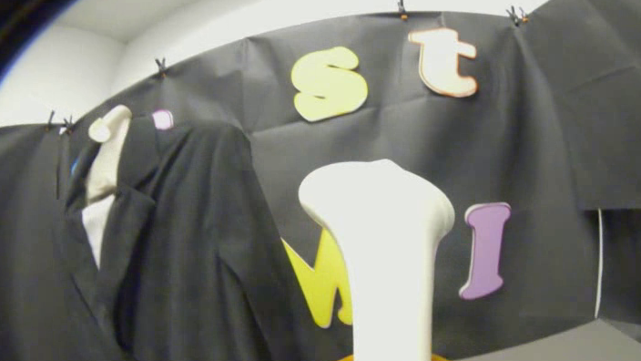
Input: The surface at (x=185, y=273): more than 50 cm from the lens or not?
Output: no
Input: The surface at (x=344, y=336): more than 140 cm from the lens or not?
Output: no
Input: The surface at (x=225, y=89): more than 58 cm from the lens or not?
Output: yes
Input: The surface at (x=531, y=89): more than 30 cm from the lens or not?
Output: yes
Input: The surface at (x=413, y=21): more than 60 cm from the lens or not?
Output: yes
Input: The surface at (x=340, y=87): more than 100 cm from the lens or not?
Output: no
